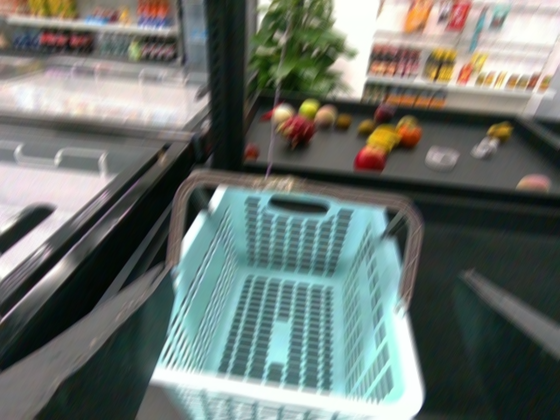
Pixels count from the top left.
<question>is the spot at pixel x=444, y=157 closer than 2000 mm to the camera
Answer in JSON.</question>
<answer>{"value": true}</answer>
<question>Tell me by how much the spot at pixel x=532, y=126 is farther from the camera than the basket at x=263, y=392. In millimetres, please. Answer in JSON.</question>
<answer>{"value_mm": 1141}</answer>
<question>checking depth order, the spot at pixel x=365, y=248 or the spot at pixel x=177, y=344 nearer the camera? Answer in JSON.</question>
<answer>{"value": "spot at pixel x=177, y=344"}</answer>
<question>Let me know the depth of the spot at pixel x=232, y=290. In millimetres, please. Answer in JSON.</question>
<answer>{"value_mm": 652}</answer>
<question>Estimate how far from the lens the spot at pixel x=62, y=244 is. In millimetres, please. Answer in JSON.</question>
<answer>{"value_mm": 523}</answer>
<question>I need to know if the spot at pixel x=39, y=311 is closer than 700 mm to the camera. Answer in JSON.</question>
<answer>{"value": true}</answer>
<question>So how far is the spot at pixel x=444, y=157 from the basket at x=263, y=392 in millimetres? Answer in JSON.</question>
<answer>{"value_mm": 1165}</answer>
